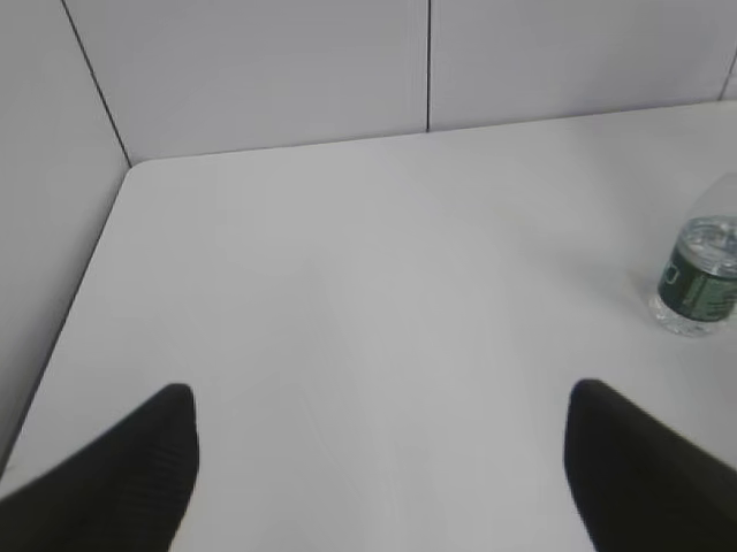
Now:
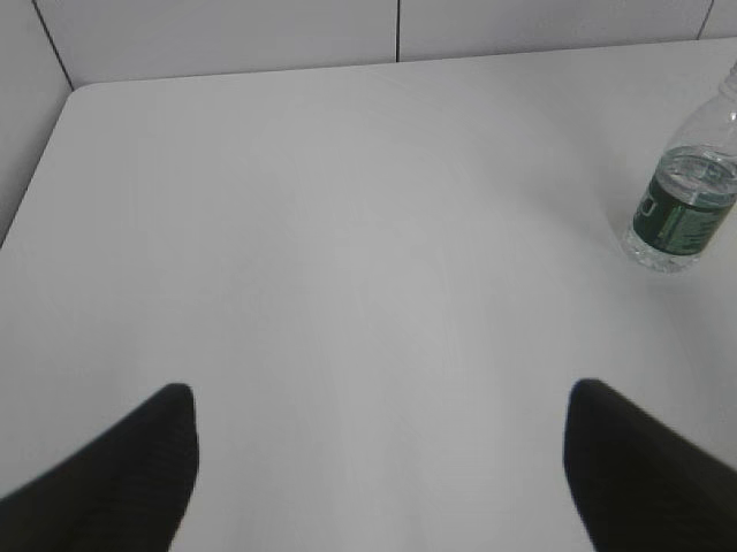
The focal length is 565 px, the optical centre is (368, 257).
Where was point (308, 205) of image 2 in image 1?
[344, 272]
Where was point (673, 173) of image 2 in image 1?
[693, 243]
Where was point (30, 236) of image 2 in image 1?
[93, 305]
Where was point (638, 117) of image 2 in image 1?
[662, 181]
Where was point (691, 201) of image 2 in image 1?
[713, 271]
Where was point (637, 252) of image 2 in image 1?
[662, 318]
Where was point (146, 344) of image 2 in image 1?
[197, 408]
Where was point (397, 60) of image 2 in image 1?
[428, 130]
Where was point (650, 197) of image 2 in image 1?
[672, 266]
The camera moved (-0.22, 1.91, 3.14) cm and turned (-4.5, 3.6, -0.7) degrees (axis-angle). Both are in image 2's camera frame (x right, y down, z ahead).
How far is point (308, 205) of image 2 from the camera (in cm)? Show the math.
Same point in image 1: (344, 272)
Lens distortion: small
Corrected for the turn = (344, 272) rotated by (4.5, -3.6, 0.7) degrees = (308, 227)
Parallax in y = 227 - 205 = 22 px
Pixels from centre = 227 - 257 = -30 px
Depth = (focal length × move down - pixels from centre × move ahead) / parallax = (565 × 1.91 - (-30) × 3.14) / 22 = (1079.15 - (-94.2)) / 22 = 1173.35 / 22 = 53.3 cm
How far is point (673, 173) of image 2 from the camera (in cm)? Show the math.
Same point in image 1: (693, 243)
Lens distortion: small
Corrected for the turn = (693, 243) rotated by (4.5, -3.6, 0.7) degrees = (649, 203)
Parallax in y = 203 - 173 = 30 px
Pixels from centre = 203 - 257 = -54 px
Depth = (focal length × move down - pixels from centre × move ahead) / parallax = (565 × 1.91 - (-54) × 3.14) / 30 = (1079.15 - (-169.56)) / 30 = 1248.71 / 30 = 41.6 cm
